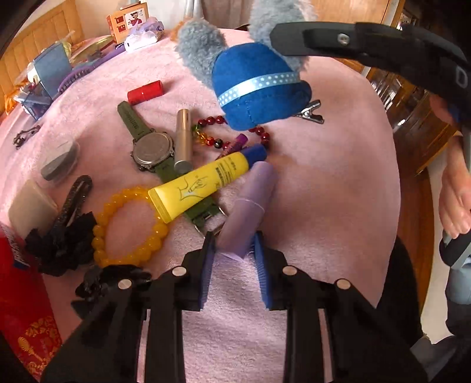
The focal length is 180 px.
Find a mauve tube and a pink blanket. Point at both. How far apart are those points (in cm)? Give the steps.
Mauve tube: at (234, 239), depth ≈ 11.0 cm
Pink blanket: at (332, 214), depth ≈ 13.6 cm
Difference in the image plane ≈ 8.4 cm
Depth difference = 13.6 - 11.0 = 2.6 cm
Straight-line distance = √(difference in the image plane² + depth difference²) = √(8.4² + 2.6²) = 8.8 cm
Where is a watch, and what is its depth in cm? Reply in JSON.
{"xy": [152, 148], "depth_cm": 17.1}
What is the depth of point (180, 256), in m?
0.12
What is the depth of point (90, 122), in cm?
20.2
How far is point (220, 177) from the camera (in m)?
0.14
